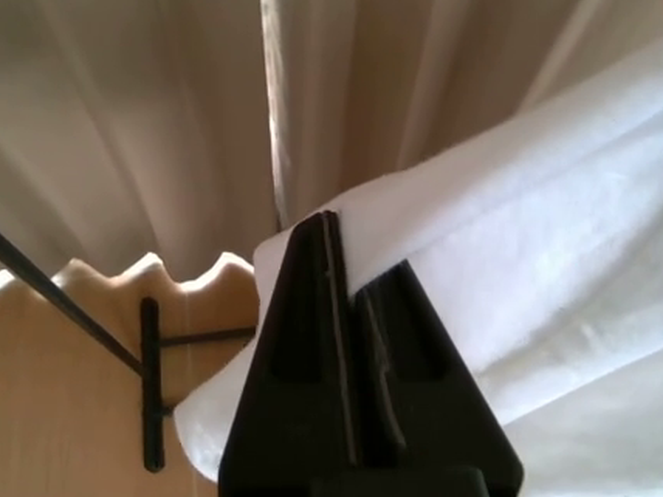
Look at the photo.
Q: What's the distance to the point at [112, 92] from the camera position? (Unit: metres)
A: 0.757 m
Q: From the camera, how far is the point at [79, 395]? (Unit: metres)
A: 1.189 m
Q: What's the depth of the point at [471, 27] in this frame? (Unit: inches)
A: 31.5 in
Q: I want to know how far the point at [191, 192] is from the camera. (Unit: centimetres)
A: 105.2 cm
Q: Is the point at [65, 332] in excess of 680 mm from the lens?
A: yes
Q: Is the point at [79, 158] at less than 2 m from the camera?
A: yes
